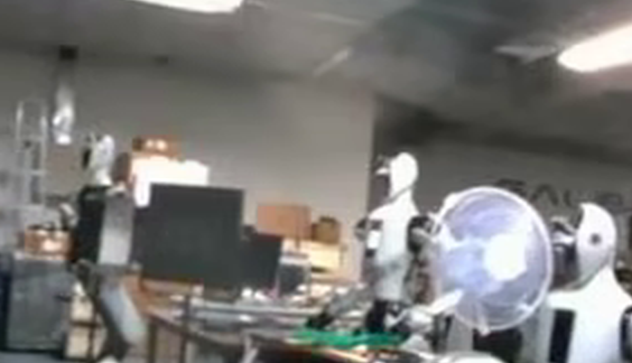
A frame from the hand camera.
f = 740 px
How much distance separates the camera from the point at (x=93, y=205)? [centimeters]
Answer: 306.1
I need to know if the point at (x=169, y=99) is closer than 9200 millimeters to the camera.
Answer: yes
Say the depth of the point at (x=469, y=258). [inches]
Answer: 72.0
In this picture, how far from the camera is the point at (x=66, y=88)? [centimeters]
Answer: 679.5
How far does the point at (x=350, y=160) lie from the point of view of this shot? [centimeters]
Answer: 728.9
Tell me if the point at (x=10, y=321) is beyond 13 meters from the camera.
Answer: no
